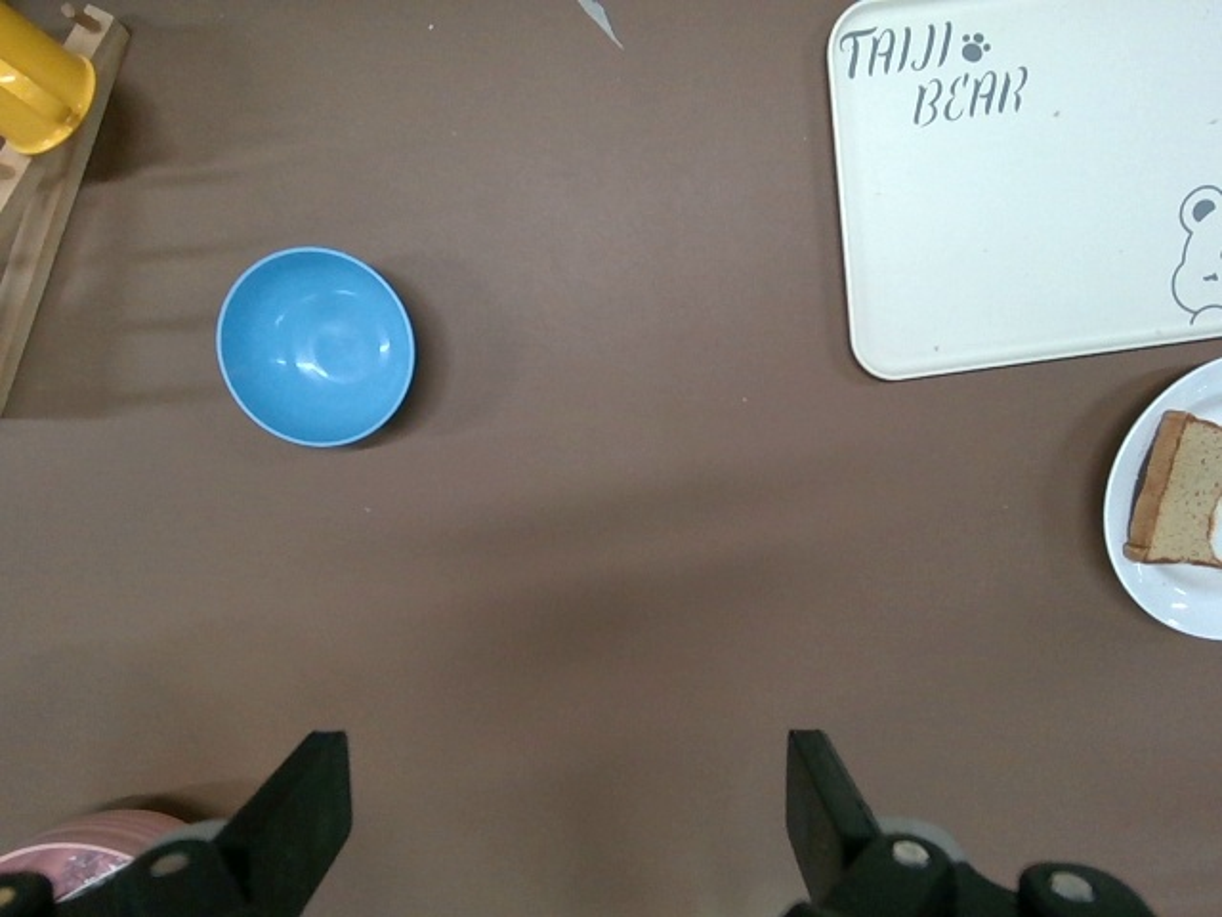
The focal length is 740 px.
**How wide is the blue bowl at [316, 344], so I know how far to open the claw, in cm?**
Around 12.9 cm across.

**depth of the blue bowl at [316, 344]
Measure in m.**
0.537 m from the camera.

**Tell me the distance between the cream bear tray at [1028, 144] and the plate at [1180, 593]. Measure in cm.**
Approximately 36.3 cm.

